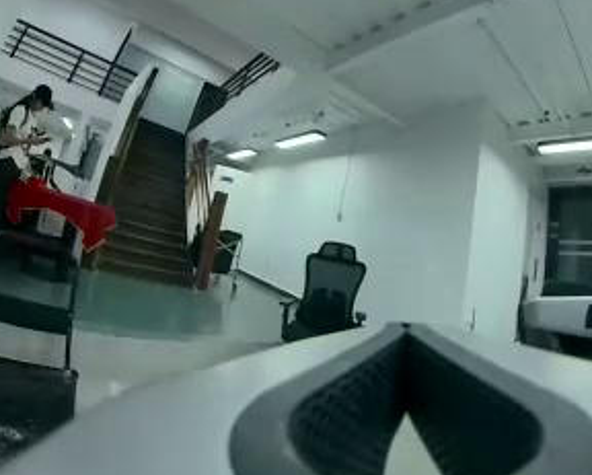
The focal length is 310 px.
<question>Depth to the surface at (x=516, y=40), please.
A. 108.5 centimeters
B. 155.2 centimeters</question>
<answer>B. 155.2 centimeters</answer>
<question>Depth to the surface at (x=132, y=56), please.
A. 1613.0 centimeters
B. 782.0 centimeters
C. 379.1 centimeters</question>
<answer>B. 782.0 centimeters</answer>
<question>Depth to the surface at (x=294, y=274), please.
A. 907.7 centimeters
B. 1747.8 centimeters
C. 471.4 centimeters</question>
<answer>C. 471.4 centimeters</answer>
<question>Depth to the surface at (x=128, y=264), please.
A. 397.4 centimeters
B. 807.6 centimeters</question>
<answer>A. 397.4 centimeters</answer>
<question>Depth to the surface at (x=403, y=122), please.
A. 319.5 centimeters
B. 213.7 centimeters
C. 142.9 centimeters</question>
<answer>A. 319.5 centimeters</answer>
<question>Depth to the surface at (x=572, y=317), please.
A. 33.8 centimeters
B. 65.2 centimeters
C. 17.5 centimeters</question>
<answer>C. 17.5 centimeters</answer>
